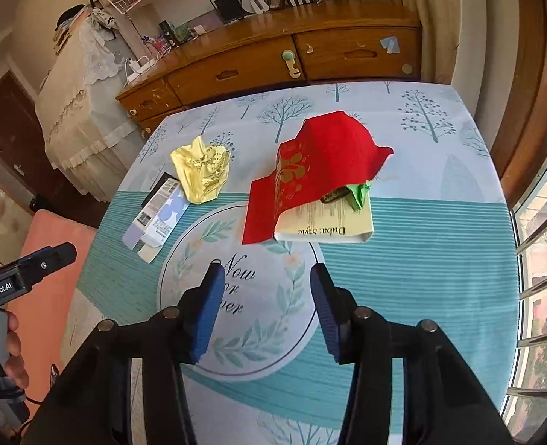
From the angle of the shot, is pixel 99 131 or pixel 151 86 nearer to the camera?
pixel 151 86

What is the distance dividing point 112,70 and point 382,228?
132.1 centimetres

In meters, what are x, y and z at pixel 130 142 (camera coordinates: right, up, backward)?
(-0.783, 0.425, -1.040)

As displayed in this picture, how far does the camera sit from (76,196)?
213.0cm

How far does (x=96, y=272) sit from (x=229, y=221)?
0.967 ft

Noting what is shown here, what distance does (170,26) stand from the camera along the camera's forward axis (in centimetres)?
81.1

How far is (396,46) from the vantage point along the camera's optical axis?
0.404 m

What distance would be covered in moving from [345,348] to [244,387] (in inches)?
6.60

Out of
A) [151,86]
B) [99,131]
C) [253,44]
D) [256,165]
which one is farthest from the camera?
[99,131]

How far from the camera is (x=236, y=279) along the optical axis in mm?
242

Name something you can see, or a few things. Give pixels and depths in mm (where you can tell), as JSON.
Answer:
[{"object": "crumpled yellow paper", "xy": [203, 172], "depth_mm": 282}, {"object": "green wrapper", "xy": [359, 195], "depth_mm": 196}, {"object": "pale packet", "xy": [327, 225], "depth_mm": 205}, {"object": "barred window", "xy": [545, 270]}]

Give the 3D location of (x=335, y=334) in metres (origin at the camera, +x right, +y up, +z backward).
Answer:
(0.023, -0.041, -0.075)

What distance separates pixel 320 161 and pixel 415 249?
12.6 cm

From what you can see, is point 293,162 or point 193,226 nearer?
point 293,162

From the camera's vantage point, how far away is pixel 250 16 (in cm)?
74.4

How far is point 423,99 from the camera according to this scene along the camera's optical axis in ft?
0.908

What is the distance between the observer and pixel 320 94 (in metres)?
0.356

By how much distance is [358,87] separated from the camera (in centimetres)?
33.6
